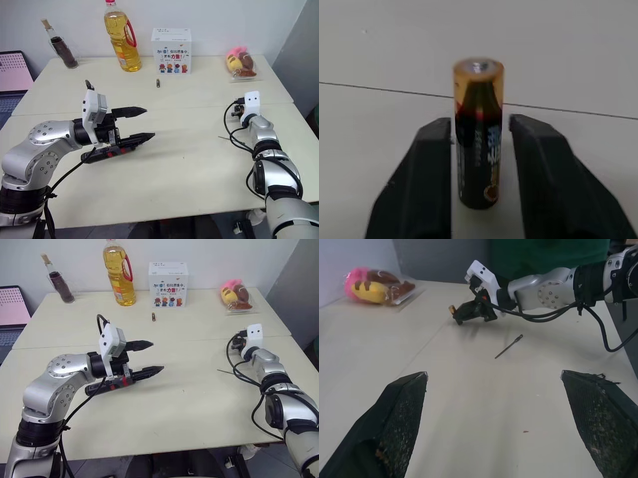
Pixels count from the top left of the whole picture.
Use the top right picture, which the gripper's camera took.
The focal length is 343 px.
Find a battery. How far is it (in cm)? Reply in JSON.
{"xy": [477, 84], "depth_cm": 8.4}
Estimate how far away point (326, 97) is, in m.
0.15
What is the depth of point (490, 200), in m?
0.10
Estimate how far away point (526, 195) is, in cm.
8.5
